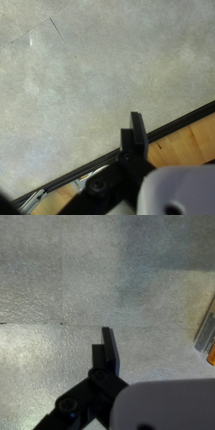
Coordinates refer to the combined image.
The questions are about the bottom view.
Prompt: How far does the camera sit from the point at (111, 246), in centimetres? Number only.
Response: 16.2

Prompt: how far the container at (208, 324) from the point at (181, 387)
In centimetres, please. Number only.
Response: 12.2

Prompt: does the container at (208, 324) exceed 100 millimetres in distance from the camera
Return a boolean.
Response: True

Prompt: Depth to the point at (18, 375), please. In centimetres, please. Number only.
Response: 20.6

